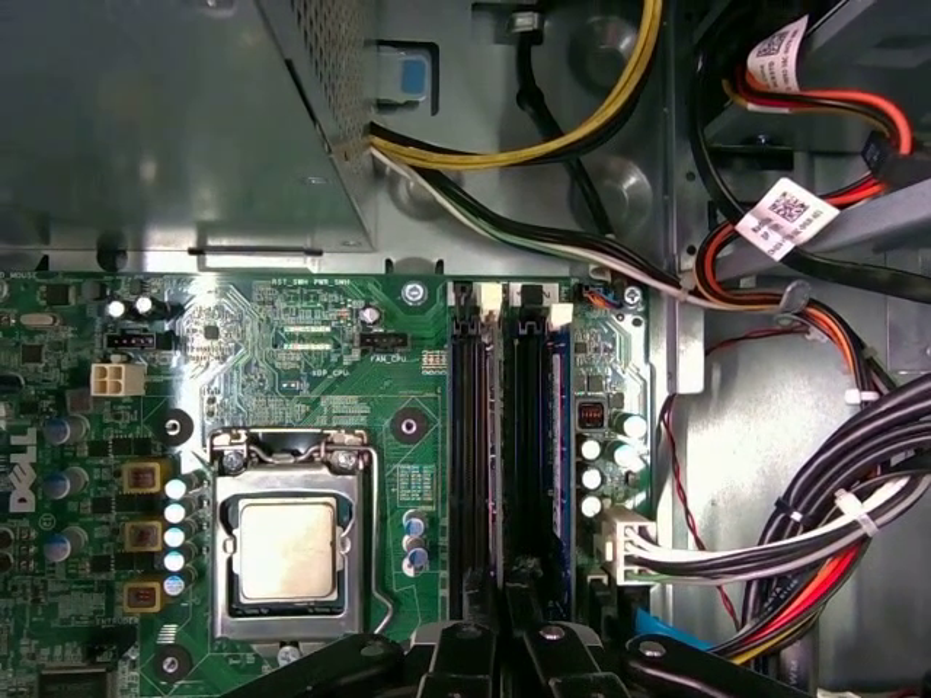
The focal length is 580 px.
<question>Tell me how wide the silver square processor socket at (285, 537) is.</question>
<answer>About 3 centimeters</answer>
